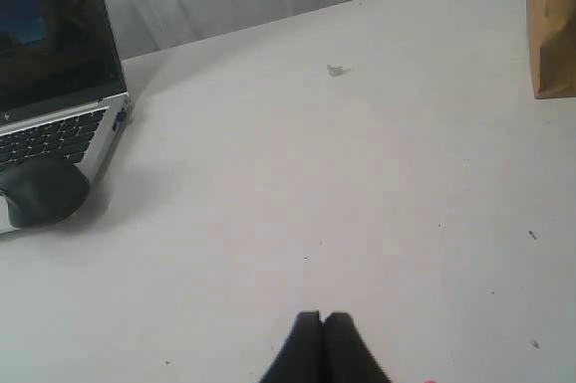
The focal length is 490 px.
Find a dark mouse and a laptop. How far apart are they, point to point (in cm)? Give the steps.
Dark mouse: pixel (43, 188), depth ≈ 31.7 cm
Laptop: pixel (65, 103), depth ≈ 44.3 cm
Offset across the image ≈ 9.7 cm
Depth offset = 44.3 − 31.7 = 12.6 cm
Total distance = √(offset across the image² + depth offset²) = √(9.7² + 12.6²) = 15.9 cm
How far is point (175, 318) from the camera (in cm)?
26.3
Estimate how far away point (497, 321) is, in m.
0.220
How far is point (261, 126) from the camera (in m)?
0.401
